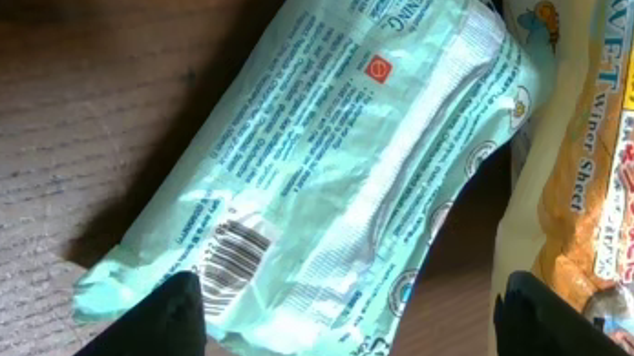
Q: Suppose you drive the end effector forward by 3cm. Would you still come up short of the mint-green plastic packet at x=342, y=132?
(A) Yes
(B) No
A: (A)
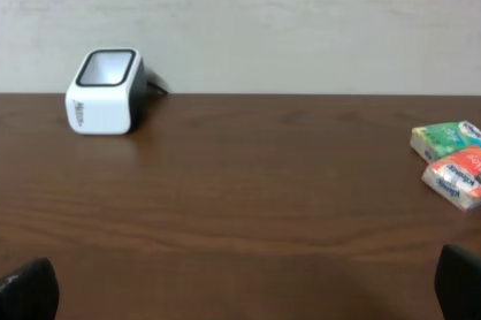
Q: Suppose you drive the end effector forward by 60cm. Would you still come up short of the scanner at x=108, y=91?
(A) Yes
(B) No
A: (B)
